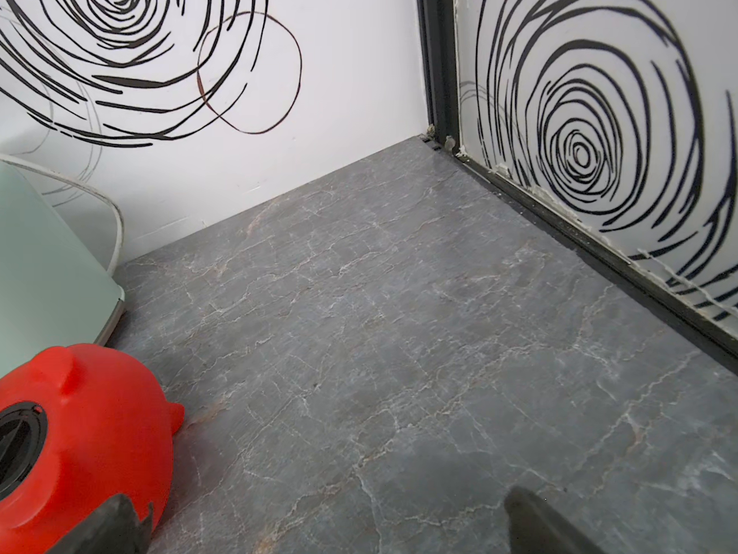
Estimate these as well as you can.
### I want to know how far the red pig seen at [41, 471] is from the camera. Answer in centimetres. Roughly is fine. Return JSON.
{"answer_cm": 14}

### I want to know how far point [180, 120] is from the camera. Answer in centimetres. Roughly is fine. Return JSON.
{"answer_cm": 43}

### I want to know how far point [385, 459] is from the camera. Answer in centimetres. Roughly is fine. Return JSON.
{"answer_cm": 21}

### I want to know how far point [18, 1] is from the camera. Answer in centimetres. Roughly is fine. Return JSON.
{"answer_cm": 33}

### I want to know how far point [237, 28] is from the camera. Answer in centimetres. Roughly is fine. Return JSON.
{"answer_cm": 41}

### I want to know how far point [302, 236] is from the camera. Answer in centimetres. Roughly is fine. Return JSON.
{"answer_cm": 39}

